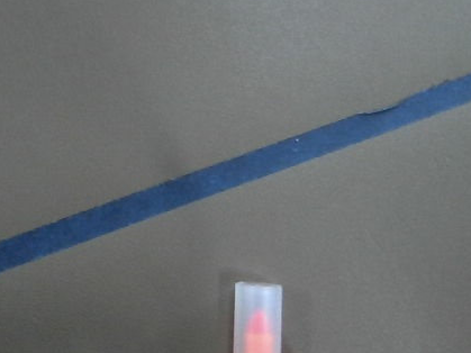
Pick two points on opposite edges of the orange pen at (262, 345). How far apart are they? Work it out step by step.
Physical span ≈ 1.5 cm
Edges: (234, 345), (280, 346)
Span in pixels = sqrt((280 - 234)^2 + (346 - 345)^2) = 46 px
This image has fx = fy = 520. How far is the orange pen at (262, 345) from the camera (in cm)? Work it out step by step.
Depth = focal length * physical span / span in pixels = 520 * 1.5 / 46 = 17.0 cm
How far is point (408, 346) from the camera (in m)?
0.180
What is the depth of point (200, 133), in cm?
19.0
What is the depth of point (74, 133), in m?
0.187
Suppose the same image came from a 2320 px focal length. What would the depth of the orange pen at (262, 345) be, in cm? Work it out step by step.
Depth = focal length * physical span / span in pixels = 2320 * 1.5 / 46 = 75.7 cm
